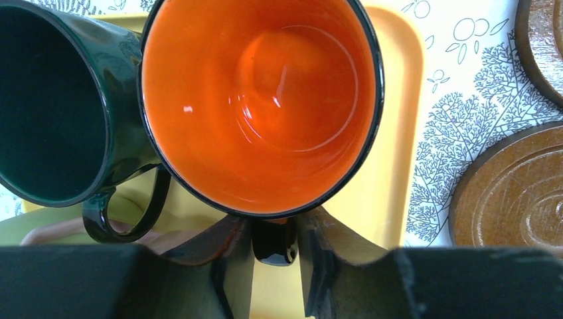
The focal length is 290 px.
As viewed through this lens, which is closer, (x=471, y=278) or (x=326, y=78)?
(x=471, y=278)

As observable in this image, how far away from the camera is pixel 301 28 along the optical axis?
12.7cm

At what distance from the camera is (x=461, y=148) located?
0.532 feet

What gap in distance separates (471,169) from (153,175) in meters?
0.213

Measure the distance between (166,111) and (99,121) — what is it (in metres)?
0.120

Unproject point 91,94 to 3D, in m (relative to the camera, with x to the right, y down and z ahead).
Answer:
(-0.127, -0.045, 0.187)

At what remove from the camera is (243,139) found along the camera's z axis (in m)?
0.139

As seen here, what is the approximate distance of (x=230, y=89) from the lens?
0.134m

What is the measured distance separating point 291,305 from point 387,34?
192mm

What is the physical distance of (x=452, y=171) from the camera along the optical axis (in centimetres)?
16.6

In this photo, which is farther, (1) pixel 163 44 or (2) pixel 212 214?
(2) pixel 212 214

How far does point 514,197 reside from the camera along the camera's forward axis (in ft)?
0.505

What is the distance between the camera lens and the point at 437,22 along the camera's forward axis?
150 mm

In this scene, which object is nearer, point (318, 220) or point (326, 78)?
point (318, 220)

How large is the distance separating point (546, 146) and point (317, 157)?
12.0 cm

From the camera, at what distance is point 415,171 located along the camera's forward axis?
171mm

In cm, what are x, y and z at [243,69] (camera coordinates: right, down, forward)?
(-1.9, -4.4, 13.5)

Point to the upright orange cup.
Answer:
[265,100]
